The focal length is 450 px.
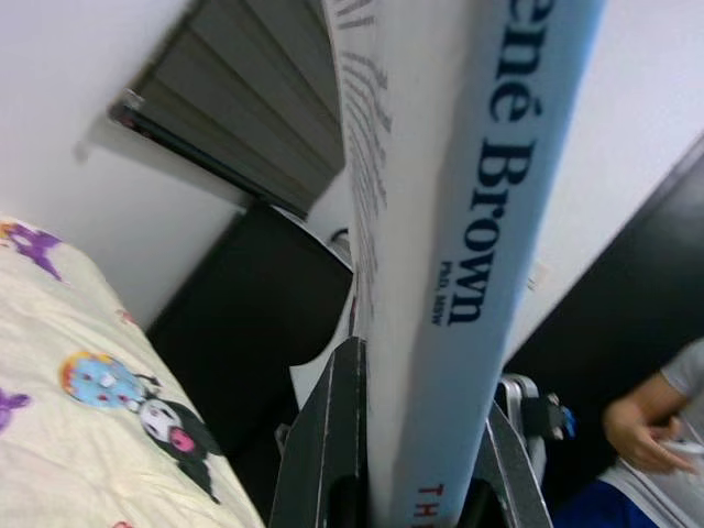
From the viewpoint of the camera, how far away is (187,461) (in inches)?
27.10

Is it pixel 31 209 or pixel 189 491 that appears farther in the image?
pixel 31 209

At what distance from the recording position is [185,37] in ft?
2.836

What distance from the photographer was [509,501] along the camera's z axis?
0.063 meters

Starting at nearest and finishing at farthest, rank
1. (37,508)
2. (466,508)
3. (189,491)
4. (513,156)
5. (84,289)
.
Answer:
(513,156), (466,508), (37,508), (189,491), (84,289)

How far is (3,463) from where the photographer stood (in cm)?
49.1

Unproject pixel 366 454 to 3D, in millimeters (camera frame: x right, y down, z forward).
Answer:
(2, 30, 68)

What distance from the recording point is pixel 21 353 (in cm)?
62.8

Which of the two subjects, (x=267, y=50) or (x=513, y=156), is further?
(x=267, y=50)

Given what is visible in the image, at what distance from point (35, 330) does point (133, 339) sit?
192 millimetres

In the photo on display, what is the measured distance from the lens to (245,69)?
3.291 ft

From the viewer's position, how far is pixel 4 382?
567mm

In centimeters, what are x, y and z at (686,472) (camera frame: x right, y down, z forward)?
(69.7, 44.2, 92.7)

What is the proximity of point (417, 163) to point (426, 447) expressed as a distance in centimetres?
3.7

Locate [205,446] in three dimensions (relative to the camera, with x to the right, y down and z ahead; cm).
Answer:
(-25.4, 31.4, 75.5)

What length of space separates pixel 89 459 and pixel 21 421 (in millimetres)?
92

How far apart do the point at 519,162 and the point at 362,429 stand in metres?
0.049

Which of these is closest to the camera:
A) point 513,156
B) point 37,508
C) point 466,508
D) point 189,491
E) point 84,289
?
point 513,156

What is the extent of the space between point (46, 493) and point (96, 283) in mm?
494

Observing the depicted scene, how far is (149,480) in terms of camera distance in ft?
1.975

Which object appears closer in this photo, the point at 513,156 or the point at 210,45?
the point at 513,156

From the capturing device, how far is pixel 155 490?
0.598 m

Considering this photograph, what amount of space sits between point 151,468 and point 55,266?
454mm
